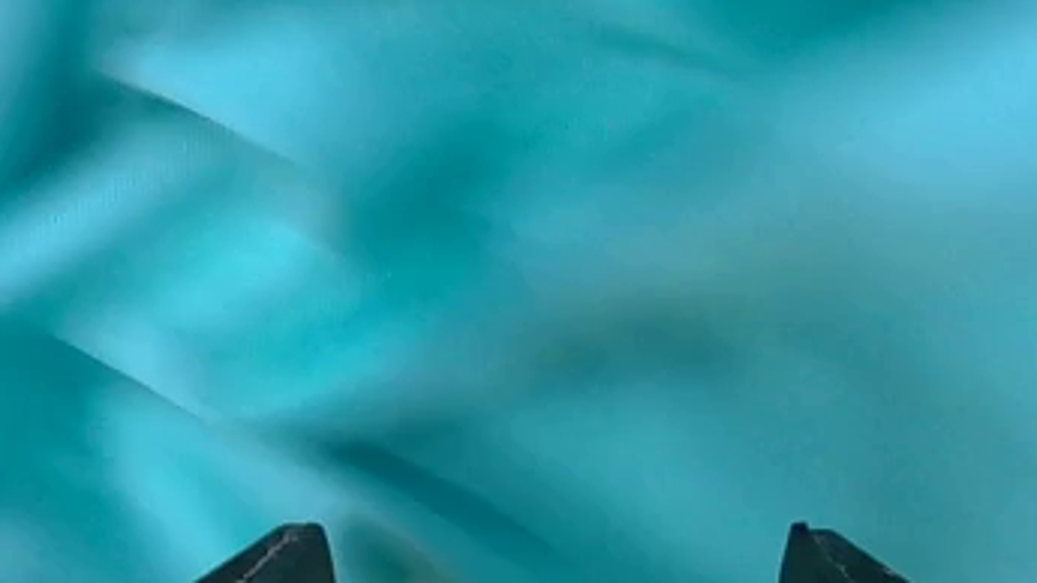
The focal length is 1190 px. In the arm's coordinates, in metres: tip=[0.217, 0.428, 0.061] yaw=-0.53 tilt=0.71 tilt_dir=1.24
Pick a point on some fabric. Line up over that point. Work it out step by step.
Fabric: pixel (554, 136)
Spot straight below the gripper: (604, 464)
Gap right in the image ≈ -0.008 m
Gap up in the image ≈ 0.053 m
Image right, in the arm's axes = (cos(yaw), sin(yaw)) = (cos(-0.53), sin(-0.53)) = (0.863, -0.506)
Image up, in the arm's axes = (-sin(yaw), cos(yaw)) = (0.506, 0.863)
Move = gap right · image right + gap up · image up = -0.008 · (0.863, -0.506) + 0.053 · (0.506, 0.863) = (0.020, 0.050) m
New position = tip + move = (0.217, 0.428) + (0.020, 0.050) = (0.237, 0.478) m
Distance to move = √(0.020² + 0.050²) = 0.054 m
Lined up before moving (within 0.02 m)? 0.054 ≥ 0.02, so no
